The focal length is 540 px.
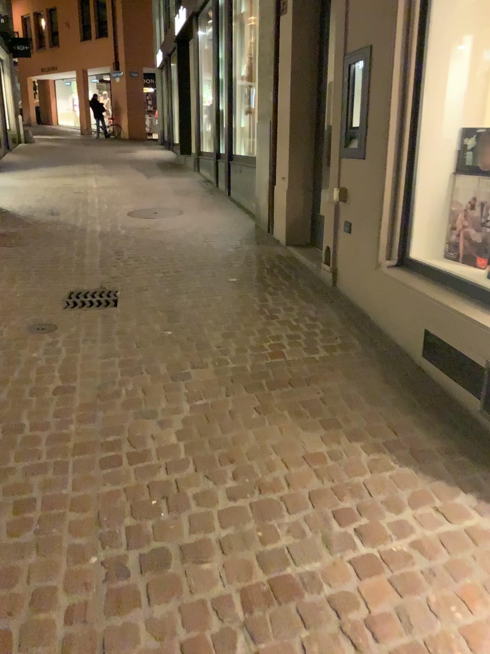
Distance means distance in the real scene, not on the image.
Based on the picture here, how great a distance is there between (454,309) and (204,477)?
1416mm

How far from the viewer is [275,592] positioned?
1556 mm

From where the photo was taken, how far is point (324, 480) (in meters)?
2.01

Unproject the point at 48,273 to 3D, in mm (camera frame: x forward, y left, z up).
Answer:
(4500, 1628, 387)

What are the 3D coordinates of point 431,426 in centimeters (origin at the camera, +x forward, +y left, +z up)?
(232, -80, -46)

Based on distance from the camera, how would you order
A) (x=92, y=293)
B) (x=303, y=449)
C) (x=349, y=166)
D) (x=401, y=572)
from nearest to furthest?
1. (x=401, y=572)
2. (x=303, y=449)
3. (x=349, y=166)
4. (x=92, y=293)

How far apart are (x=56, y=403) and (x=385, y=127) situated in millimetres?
2369

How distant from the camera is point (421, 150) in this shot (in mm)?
3189

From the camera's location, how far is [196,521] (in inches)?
72.1

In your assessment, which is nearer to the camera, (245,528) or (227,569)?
(227,569)

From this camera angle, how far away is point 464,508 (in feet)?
6.07

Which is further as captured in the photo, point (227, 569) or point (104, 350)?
point (104, 350)

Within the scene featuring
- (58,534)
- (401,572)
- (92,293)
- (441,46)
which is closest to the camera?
(401,572)

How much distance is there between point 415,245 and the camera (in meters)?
3.33

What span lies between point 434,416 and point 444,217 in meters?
1.41

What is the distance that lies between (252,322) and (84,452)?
1.55m

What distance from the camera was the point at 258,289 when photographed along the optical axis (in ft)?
13.3

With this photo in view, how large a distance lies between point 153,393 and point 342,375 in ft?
3.15

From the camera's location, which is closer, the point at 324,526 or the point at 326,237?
the point at 324,526

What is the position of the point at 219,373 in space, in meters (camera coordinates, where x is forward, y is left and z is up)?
(2.83, 0.13, -0.28)

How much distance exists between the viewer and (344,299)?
3832 millimetres

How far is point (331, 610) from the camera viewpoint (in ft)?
4.91

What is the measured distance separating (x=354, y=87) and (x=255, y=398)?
7.35 ft
